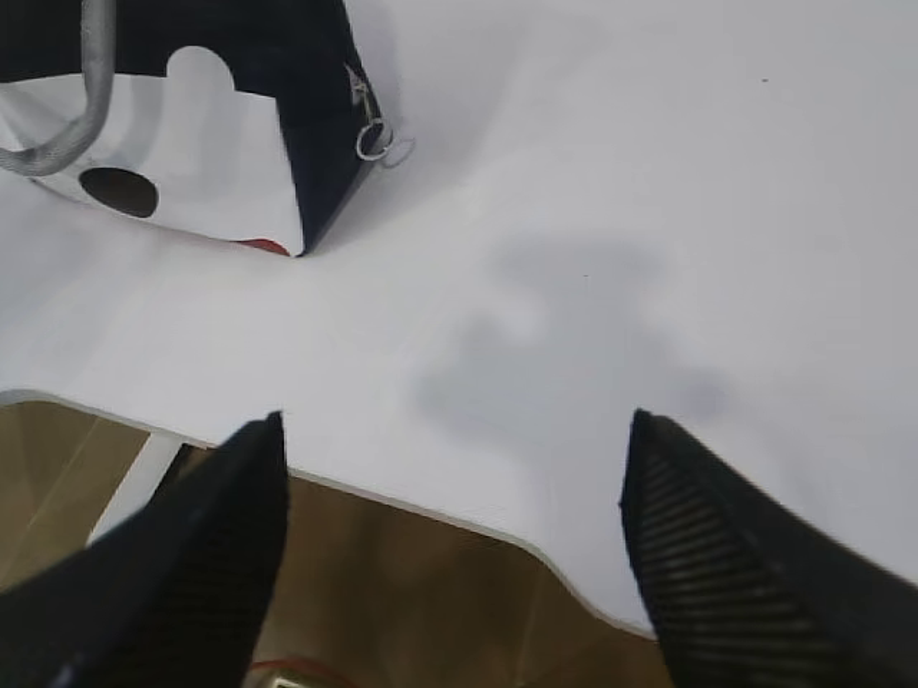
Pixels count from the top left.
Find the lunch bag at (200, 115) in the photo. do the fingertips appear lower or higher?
Lower

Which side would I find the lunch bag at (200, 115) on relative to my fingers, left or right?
Left

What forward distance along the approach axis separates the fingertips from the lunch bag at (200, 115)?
About 33.2 centimeters

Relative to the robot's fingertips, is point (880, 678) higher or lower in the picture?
Lower

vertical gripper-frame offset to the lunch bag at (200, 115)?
0.9 centimeters up

